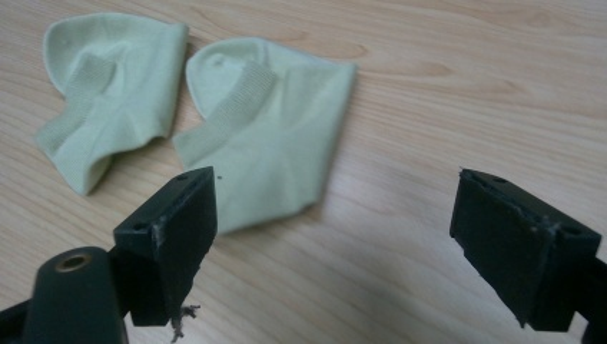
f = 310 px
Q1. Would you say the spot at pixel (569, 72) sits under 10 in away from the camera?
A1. yes

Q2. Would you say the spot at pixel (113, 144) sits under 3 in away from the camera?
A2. no

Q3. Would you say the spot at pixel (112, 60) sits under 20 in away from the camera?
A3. yes

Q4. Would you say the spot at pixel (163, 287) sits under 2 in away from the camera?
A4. no

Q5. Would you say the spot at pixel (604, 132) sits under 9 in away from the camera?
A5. yes

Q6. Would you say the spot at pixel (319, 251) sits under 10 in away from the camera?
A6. yes

